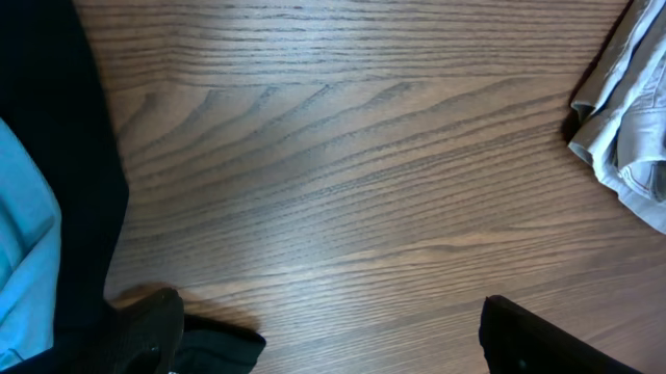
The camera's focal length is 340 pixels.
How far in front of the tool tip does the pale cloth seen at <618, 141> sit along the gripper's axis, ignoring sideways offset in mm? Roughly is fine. 186 mm
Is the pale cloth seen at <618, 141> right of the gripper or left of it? Right
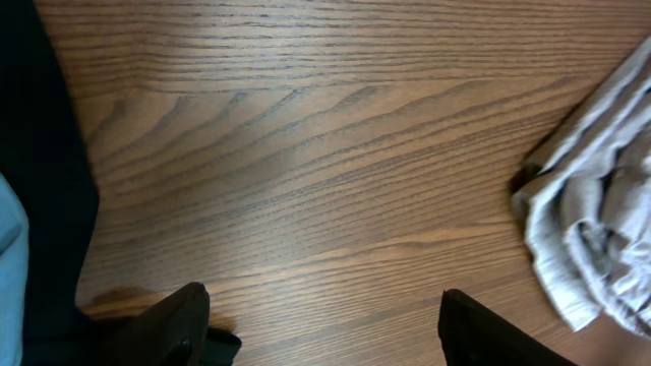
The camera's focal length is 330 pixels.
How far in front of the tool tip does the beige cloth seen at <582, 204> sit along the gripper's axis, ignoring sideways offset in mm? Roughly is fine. 192 mm
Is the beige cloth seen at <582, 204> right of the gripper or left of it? Right
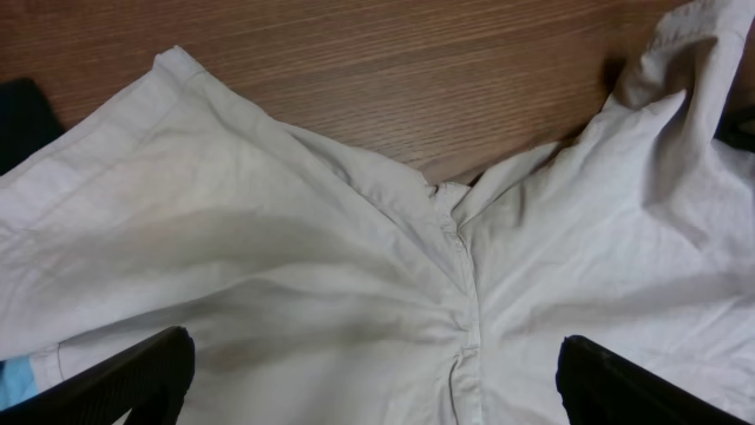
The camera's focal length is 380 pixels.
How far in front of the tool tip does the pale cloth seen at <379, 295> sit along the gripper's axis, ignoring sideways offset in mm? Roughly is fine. 165 mm
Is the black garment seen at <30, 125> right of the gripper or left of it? Left
